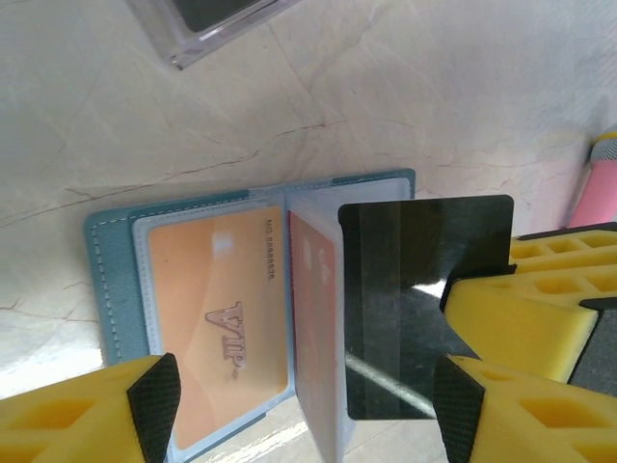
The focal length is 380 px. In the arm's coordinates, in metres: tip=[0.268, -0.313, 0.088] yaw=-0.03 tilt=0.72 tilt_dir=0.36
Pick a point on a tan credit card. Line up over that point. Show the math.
Tan credit card: at (217, 265)
Where the gripper would land: (203, 305)
Offset right in the picture ≈ 0.007 m
Offset up in the picture ≈ 0.013 m
Picture right, in the arm's axes = (cos(yaw), sin(yaw)) = (cos(-0.03), sin(-0.03)) = (1.000, -0.030)
Picture up, in the arm's axes = (-sin(yaw), cos(yaw)) = (0.030, 1.000)
Move = offset right × picture right + offset up × picture up = 0.007 × (1.000, -0.030) + 0.013 × (0.030, 1.000) = (0.007, 0.013) m
Target = tip + move = (0.268, -0.313) + (0.007, 0.013) = (0.275, -0.300) m
Length of the move = √(0.007² + 0.013²) = 0.015 m
Lined up before the move (within 0.02 m)? 0.015 < 0.02, so yes
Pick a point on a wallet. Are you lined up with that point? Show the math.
Wallet: at (226, 282)
Where the gripper would land: (203, 305)
Offset right in the picture ≈ 0.010 m
Offset up in the picture ≈ 0.006 m
Picture right, in the arm's axes = (cos(yaw), sin(yaw)) = (cos(-0.03), sin(-0.03)) = (1.000, -0.030)
Picture up, in the arm's axes = (-sin(yaw), cos(yaw)) = (0.030, 1.000)
Move = offset right × picture right + offset up × picture up = 0.010 × (1.000, -0.030) + 0.006 × (0.030, 1.000) = (0.010, 0.006) m
Target = tip + move = (0.268, -0.313) + (0.010, 0.006) = (0.278, -0.307) m
Length of the move = √(0.010² + 0.006²) = 0.012 m
Lined up (within 0.02 m)? 0.012 < 0.02, so yes
